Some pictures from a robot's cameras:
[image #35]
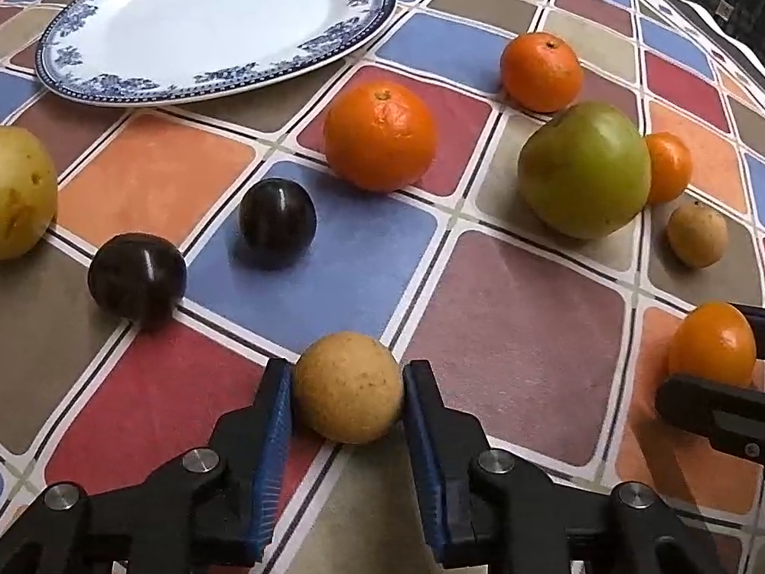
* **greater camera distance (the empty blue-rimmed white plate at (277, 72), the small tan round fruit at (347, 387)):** The empty blue-rimmed white plate.
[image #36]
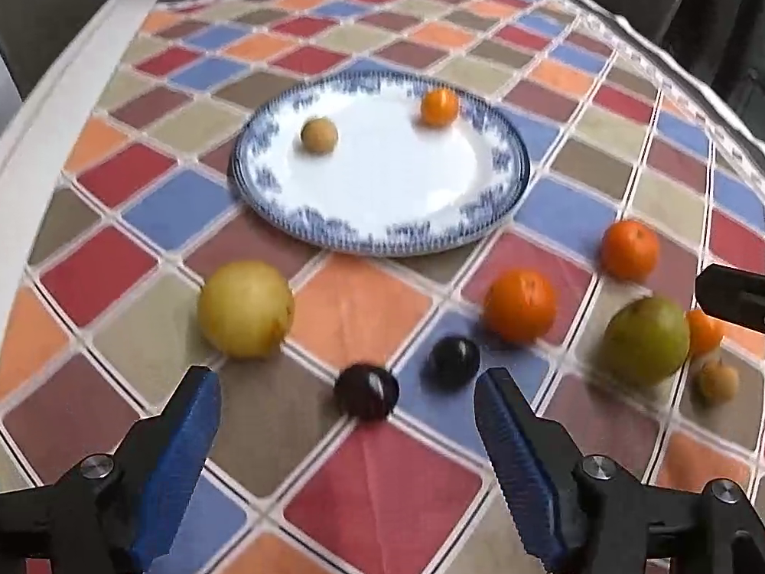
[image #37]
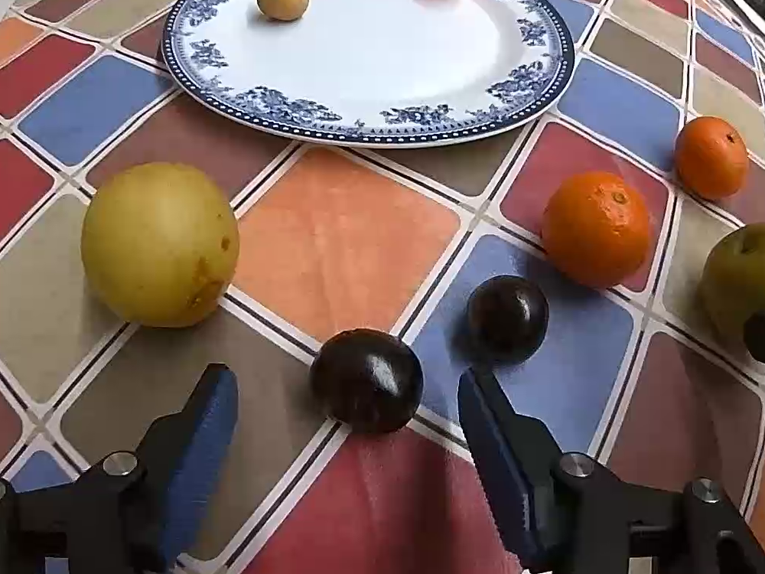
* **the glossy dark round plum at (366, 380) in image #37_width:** 3.0 cm.
